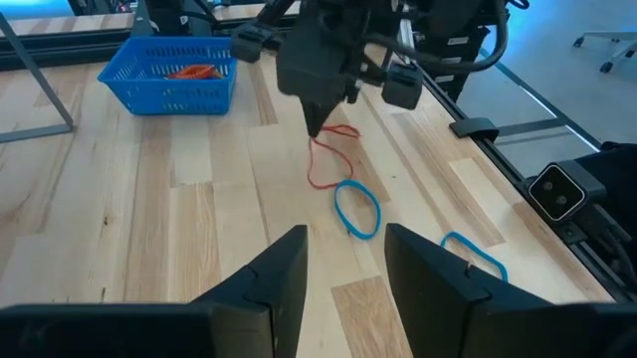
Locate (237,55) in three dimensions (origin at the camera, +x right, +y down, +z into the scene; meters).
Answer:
(-0.078, -0.120, 0.303)

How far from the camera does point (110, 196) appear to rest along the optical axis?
32.7cm

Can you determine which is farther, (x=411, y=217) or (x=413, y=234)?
(x=411, y=217)

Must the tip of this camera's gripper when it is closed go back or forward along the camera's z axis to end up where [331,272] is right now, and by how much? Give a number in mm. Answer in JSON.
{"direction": "forward", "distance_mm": 171}

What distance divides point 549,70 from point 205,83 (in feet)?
8.954

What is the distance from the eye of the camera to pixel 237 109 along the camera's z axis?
1.417 feet

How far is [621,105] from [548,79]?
0.443 metres

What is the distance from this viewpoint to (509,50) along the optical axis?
2499mm

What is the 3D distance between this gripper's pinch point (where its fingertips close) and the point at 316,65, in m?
0.169

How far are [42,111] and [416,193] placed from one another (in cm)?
48.0

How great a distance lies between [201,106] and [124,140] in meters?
0.099

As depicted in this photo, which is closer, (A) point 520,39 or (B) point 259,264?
(B) point 259,264

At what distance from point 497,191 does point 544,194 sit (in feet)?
0.145

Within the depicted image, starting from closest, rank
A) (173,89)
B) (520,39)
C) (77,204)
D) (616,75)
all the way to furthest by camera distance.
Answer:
(77,204) → (173,89) → (616,75) → (520,39)

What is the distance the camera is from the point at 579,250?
0.993 ft

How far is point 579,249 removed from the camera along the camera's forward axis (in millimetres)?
303

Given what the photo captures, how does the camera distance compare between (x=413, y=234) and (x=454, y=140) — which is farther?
(x=454, y=140)

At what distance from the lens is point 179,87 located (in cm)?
38.6

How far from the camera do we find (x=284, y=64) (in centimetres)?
24.1

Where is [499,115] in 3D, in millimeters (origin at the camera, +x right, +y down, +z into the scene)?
(1065, -395, 1908)

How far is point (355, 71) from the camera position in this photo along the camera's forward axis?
0.895ft

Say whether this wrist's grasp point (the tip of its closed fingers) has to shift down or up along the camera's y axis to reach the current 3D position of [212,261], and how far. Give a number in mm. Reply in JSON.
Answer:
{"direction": "down", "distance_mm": 51}

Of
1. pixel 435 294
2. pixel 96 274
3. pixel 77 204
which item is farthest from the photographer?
pixel 77 204

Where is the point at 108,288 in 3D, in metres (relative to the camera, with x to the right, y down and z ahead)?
(-0.175, 0.088, 0.263)

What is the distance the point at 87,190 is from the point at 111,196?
29 mm

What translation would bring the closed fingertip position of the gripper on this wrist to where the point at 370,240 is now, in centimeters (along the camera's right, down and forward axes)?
(3.7, 3.6, 19.5)

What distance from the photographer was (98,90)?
0.450 m
